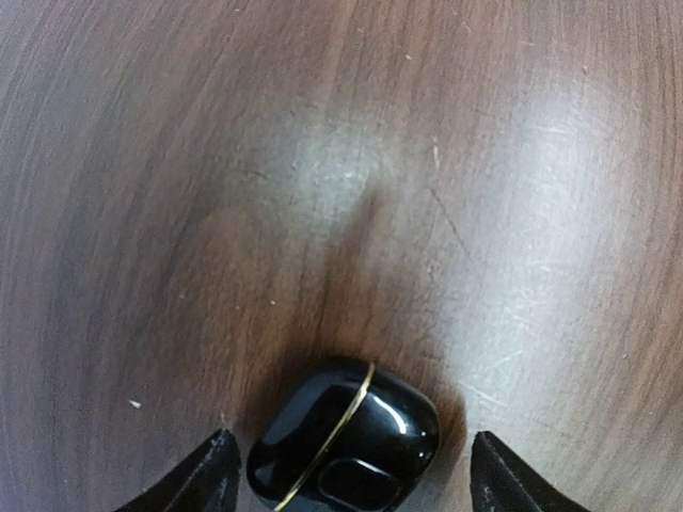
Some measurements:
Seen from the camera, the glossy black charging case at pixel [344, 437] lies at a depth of 8.2cm.
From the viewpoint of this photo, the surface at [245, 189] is 10.1cm away.
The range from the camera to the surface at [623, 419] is 9.9cm.
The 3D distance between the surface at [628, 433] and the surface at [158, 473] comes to 17.7cm.
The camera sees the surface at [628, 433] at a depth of 9.9cm.
